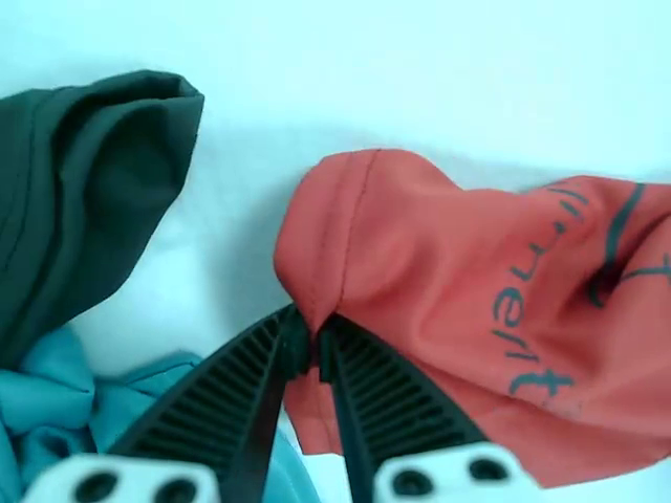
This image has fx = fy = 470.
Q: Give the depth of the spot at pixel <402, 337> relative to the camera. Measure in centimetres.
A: 14.0
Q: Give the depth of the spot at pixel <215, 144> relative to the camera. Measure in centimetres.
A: 15.4
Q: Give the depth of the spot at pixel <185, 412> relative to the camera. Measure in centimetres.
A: 9.0
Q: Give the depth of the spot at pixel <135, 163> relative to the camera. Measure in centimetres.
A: 14.2
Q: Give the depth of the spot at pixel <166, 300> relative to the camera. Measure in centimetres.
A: 17.6
